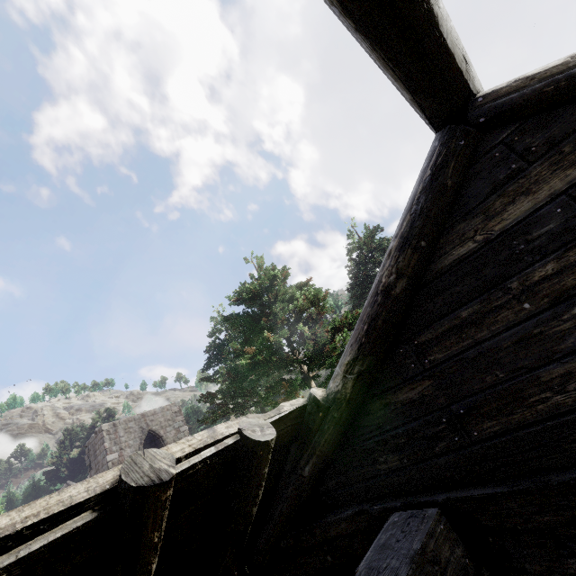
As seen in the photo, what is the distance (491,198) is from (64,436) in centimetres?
6532

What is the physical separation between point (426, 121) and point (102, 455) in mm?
26030

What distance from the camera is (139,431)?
71.5ft

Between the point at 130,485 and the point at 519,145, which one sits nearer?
the point at 130,485

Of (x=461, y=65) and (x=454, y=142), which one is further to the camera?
(x=454, y=142)

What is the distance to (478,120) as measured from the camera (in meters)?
2.29

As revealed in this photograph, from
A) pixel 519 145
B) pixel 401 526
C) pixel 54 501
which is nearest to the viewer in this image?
pixel 54 501

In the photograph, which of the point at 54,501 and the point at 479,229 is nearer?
the point at 54,501

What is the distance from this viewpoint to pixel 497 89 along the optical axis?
219 cm

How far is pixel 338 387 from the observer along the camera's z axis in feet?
9.02

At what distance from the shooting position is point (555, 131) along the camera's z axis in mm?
2027

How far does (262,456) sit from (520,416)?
1862 mm

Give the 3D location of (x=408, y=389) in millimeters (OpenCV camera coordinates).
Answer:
(1054, 889, 2527)

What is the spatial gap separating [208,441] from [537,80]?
11.3ft

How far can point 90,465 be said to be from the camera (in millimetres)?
21688

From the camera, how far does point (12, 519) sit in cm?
126

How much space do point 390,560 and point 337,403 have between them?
1152 millimetres

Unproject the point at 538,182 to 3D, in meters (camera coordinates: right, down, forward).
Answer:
(1.80, -0.76, 2.06)

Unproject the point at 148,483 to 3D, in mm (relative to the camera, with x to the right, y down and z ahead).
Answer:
(-688, 969, 1426)

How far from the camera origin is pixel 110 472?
1.61 metres

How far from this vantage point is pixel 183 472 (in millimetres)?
1812

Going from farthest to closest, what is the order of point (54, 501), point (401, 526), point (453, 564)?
point (401, 526)
point (453, 564)
point (54, 501)

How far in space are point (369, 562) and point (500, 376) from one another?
1.53 metres
